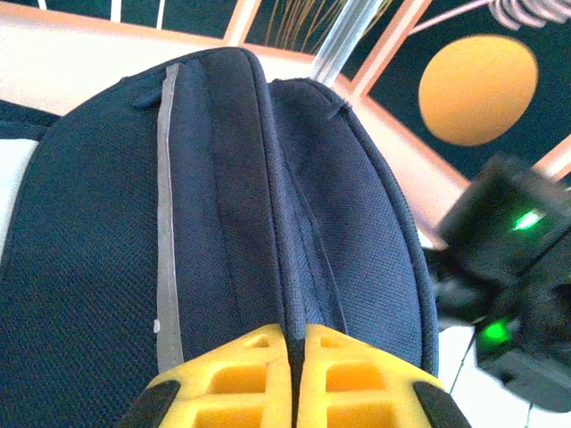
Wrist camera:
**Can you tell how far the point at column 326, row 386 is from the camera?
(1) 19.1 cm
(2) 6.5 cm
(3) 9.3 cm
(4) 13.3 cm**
(2)

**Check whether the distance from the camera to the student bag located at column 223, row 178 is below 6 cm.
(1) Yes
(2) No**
(2)

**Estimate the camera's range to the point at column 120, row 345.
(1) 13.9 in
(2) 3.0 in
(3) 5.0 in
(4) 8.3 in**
(3)

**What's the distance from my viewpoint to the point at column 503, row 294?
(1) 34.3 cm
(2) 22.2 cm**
(2)

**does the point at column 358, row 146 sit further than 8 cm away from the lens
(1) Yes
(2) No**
(1)

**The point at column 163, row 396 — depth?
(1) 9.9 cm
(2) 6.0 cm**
(2)

